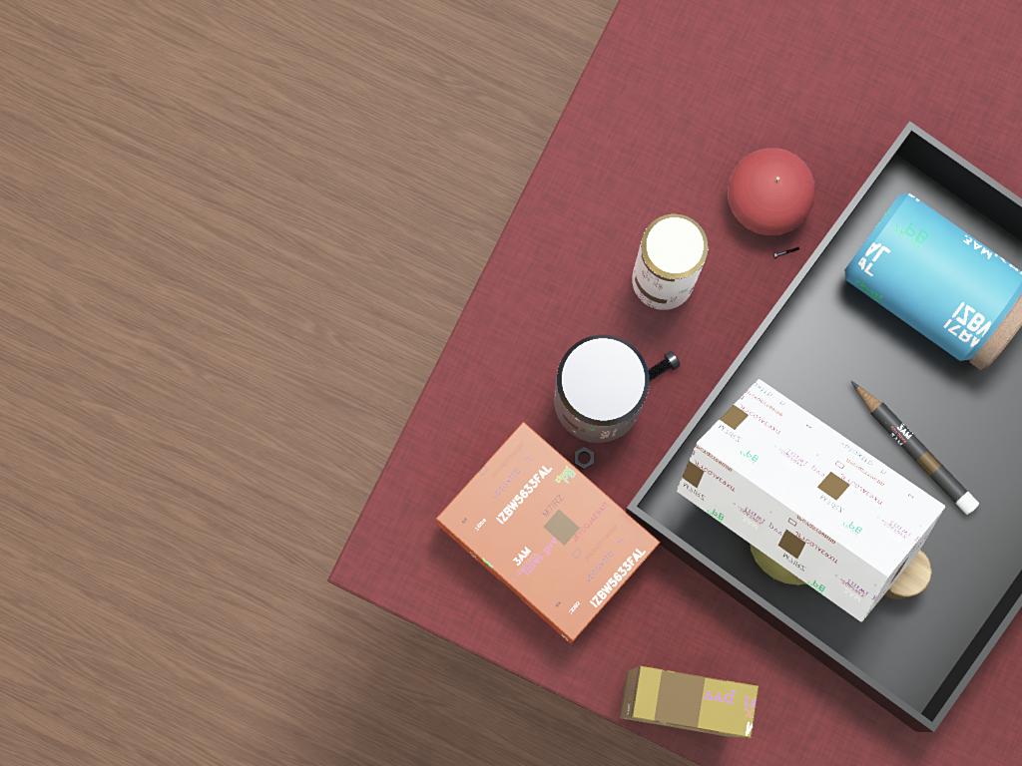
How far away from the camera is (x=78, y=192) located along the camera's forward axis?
8.351 feet

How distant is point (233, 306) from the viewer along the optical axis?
252.3 cm

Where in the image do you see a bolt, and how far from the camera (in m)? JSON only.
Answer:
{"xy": [664, 365], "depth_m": 1.766}

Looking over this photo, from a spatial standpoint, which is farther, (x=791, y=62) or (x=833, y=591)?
(x=791, y=62)

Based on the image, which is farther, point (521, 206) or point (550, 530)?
point (521, 206)

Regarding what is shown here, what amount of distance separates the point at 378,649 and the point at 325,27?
0.765 meters

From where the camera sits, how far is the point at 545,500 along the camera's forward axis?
1697mm

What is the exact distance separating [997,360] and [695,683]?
0.428 metres

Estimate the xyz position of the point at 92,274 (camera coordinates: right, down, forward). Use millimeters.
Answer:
(-506, -131, 2529)

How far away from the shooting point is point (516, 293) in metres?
1.789

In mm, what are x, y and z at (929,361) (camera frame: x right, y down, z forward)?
(355, -18, 1776)

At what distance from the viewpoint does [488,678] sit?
2.452m

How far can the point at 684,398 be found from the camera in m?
1.774

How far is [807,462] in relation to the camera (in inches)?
64.04

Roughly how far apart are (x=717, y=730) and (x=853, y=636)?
234 mm

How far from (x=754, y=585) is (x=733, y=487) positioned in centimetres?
15.8

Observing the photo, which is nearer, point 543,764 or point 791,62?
point 791,62

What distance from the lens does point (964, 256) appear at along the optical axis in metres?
1.703
